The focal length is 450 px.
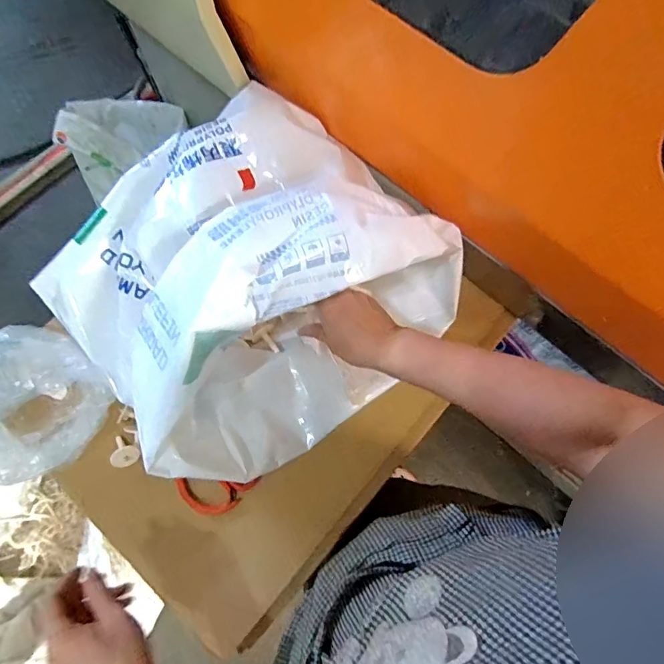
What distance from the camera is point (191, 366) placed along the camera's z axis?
16.27 inches

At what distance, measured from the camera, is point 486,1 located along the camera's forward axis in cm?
58.3

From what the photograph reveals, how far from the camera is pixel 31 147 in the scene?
68.70 inches

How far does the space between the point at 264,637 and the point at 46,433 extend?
0.343 meters

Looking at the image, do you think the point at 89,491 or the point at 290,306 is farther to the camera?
the point at 89,491

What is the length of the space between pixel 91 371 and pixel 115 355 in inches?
1.21

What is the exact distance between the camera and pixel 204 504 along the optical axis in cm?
54.9

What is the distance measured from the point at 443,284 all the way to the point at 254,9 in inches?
15.32

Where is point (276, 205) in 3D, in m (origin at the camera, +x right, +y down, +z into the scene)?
(-0.055, -0.124, 0.445)

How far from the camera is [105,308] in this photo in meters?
0.551

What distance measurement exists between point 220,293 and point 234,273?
22 millimetres

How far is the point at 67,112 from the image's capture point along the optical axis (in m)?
1.023

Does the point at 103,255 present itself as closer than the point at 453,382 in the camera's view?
No

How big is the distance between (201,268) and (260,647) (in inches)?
16.51

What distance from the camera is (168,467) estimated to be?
0.453 m

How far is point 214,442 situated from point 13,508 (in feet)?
3.155

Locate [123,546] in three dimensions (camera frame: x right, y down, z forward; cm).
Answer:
(-24.4, 25.2, 53.3)

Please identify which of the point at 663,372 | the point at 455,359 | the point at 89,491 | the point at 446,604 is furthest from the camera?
the point at 89,491

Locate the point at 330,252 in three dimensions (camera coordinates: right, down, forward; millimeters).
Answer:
(-2, -76, 431)

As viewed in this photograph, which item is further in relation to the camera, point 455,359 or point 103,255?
point 103,255

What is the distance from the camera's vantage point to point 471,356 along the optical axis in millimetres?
417

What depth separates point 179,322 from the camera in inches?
16.21

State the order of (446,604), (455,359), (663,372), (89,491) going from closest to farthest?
1. (446,604)
2. (455,359)
3. (663,372)
4. (89,491)
